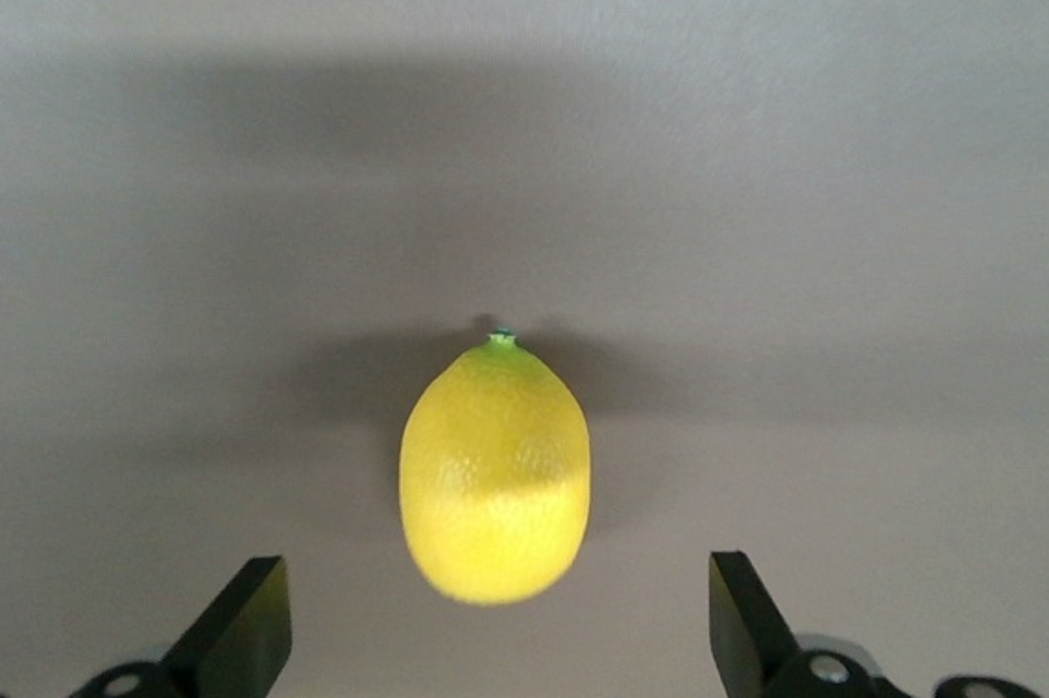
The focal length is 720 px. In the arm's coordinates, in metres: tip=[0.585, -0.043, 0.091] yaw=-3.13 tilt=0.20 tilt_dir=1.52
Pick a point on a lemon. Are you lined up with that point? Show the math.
Lemon: at (495, 466)
Where the gripper would land: (509, 467)
Gap right in the picture ≈ -0.004 m
Gap up in the picture ≈ 0.000 m
Picture right, in the arm's axes = (cos(yaw), sin(yaw)) = (cos(-3.13), sin(-3.13)) = (-1.000, -0.012)
Picture up, in the arm's axes = (-sin(yaw), cos(yaw)) = (0.012, -1.000)
Move = gap right * picture right + gap up * picture up = -0.004 * (-1.000, -0.012) + 0.000 * (0.012, -1.000) = (0.004, 0.000) m
Goal = tip + move = (0.585, -0.043) + (0.004, 0.000) = (0.589, -0.043) m
Distance to move = sqrt(0.004^2 + 0.000^2) = 0.004 m
Lined up (within 0.02 m)? 0.004 < 0.02, so yes
